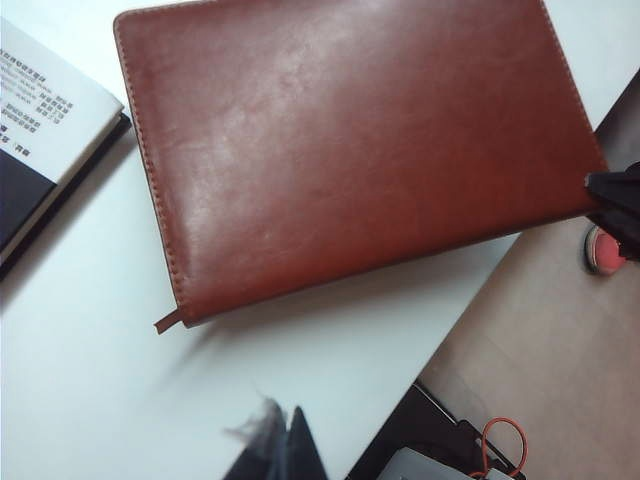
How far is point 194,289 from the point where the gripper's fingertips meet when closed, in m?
0.106

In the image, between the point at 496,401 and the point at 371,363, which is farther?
the point at 496,401

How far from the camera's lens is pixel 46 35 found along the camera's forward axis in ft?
0.772

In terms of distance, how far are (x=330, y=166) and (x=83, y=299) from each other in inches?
5.52

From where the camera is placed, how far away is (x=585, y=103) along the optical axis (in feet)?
1.137

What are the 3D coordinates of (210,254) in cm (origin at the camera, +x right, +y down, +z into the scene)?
(-5.0, 0.6, 19.1)

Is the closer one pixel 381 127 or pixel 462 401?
pixel 381 127

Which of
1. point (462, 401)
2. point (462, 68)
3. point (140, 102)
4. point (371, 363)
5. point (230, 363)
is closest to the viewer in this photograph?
point (140, 102)

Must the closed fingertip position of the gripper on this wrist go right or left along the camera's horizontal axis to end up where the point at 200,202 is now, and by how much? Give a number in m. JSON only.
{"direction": "left", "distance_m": 0.045}

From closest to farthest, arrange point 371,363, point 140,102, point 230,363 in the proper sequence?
point 140,102 < point 230,363 < point 371,363

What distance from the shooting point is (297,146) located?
0.203 metres

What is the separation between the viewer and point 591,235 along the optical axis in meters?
1.241

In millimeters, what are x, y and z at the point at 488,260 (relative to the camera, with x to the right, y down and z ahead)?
(107, 13, 306)

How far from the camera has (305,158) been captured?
8.00 inches

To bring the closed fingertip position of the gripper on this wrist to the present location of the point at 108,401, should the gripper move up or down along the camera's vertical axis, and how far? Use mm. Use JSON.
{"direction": "down", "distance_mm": 42}

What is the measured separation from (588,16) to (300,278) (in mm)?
333

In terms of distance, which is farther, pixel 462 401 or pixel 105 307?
pixel 462 401

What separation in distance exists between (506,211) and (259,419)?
16.9 cm

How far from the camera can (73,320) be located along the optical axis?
0.225 metres

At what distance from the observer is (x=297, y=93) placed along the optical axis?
0.207 metres

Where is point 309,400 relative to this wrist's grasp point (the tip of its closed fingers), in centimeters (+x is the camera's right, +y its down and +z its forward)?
(-0.2, 5.2, 16.3)

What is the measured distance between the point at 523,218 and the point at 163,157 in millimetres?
169

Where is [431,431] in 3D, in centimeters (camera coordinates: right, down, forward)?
(20.9, 38.8, 92.8)

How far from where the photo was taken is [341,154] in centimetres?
20.6

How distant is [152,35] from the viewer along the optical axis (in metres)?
0.201

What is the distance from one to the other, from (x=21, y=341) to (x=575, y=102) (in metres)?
0.301

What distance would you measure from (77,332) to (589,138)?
27.8 cm
